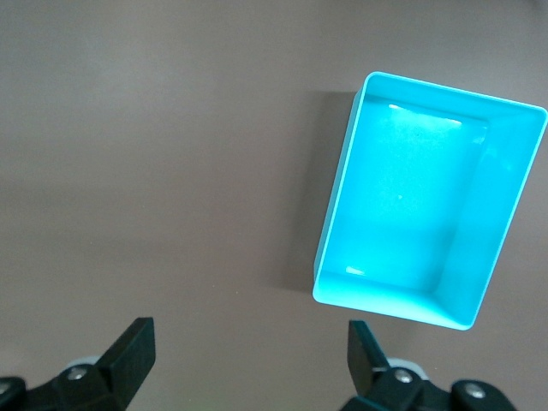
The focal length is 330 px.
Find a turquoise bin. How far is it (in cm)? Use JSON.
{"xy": [437, 160], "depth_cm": 53.2}
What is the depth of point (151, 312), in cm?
59.5
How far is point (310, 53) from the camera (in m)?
0.501
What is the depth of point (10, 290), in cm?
59.1
